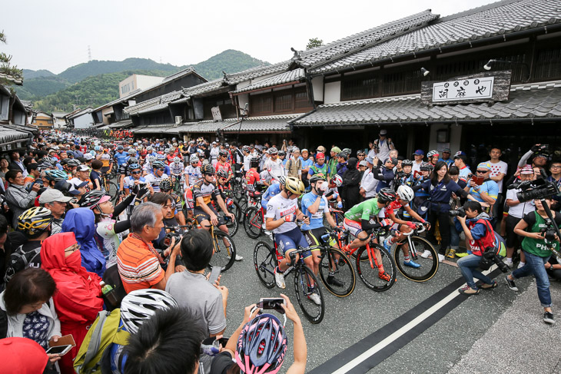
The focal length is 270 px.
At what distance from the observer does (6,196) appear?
5.96 metres

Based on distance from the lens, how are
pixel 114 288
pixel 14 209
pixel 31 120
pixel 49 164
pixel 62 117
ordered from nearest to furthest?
pixel 114 288 → pixel 14 209 → pixel 49 164 → pixel 31 120 → pixel 62 117

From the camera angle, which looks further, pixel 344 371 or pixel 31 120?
pixel 31 120

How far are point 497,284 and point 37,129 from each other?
28.9m

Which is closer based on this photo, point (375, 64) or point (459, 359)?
point (459, 359)

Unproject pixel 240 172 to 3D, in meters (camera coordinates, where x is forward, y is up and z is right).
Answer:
(13.37, 0.72, -1.96)

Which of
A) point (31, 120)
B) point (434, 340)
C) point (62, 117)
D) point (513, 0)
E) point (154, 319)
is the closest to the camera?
point (154, 319)

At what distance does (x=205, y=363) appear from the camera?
6.04ft

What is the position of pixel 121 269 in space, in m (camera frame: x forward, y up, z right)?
(2.90, -0.88, -1.71)

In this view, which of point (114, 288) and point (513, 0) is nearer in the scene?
point (114, 288)

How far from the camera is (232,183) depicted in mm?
11867

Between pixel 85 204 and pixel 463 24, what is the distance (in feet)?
47.8

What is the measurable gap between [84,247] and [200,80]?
1722 inches

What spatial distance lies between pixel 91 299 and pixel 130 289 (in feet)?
1.13

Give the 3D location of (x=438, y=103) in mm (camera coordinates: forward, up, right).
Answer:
(8789, 2728, 5143)

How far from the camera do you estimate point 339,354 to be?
381cm

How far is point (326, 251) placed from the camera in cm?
532

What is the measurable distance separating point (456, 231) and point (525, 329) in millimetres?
2910

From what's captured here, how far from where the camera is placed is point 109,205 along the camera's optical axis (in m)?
4.26

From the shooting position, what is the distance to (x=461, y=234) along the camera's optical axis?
7.29m

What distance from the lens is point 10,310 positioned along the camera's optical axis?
225 centimetres

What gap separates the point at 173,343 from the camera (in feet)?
4.65

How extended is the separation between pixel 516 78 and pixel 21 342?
11420mm
